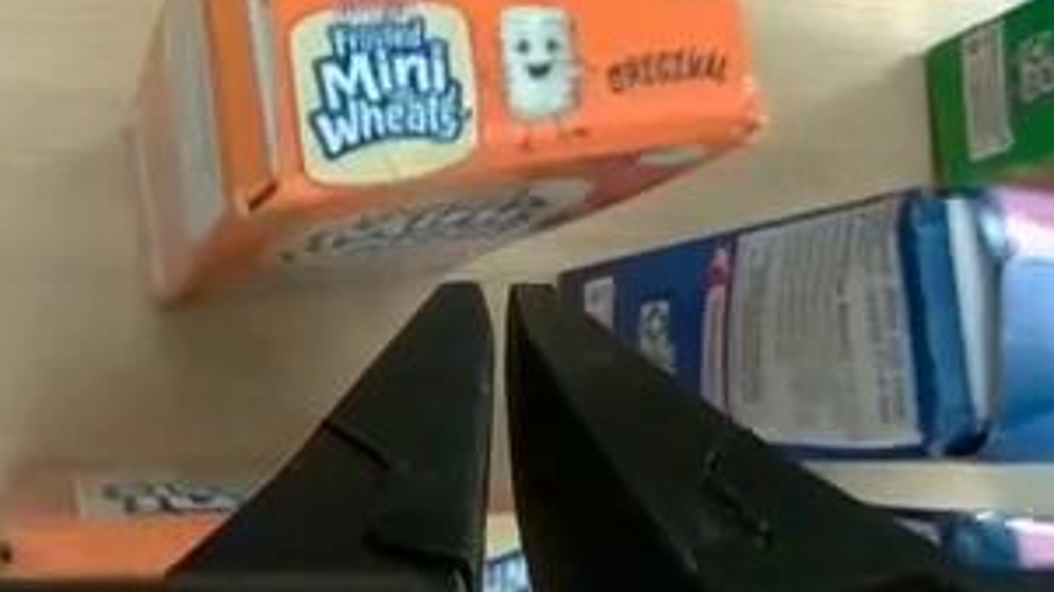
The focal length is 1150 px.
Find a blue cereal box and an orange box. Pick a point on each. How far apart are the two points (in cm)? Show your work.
Blue cereal box: at (996, 327), depth ≈ 15.8 cm
Orange box: at (442, 68), depth ≈ 13.9 cm
Gap in the image plane ≈ 8.5 cm
Depth gap = 15.8 − 13.9 = 1.9 cm
Total distance = √(gap in the image plane² + depth gap²) = √(8.5² + 1.9²) = 8.7 cm
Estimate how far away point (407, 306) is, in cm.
26.3
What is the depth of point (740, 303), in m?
0.200
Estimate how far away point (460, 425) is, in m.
0.076
